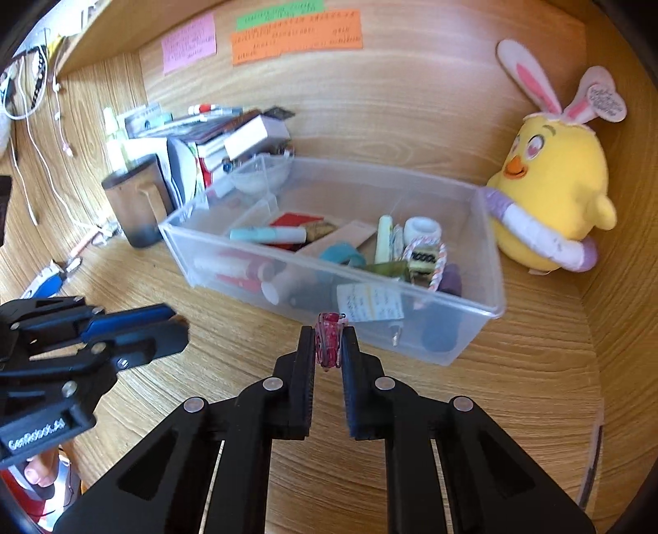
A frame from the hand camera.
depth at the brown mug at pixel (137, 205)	10.0 inches
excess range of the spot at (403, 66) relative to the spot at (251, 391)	6.3 inches
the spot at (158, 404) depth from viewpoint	5.8 inches
